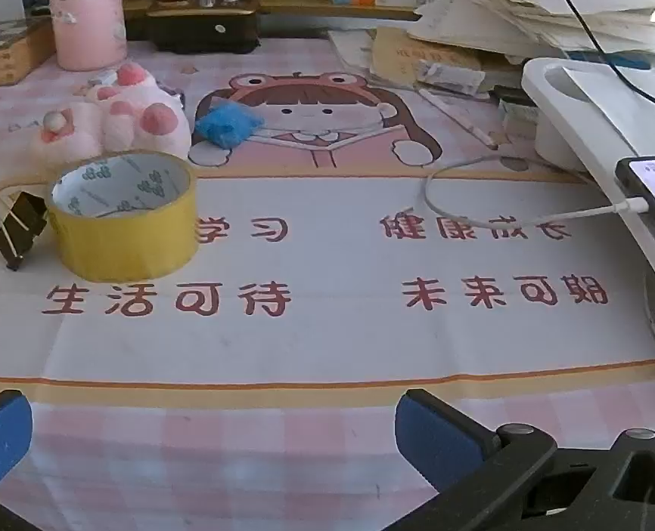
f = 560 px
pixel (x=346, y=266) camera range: 328 mm
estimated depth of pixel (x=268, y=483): 232 mm
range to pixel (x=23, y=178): 384 mm
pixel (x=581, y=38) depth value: 492 mm
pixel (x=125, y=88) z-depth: 354 mm
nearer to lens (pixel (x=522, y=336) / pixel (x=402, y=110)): pixel (x=522, y=336)
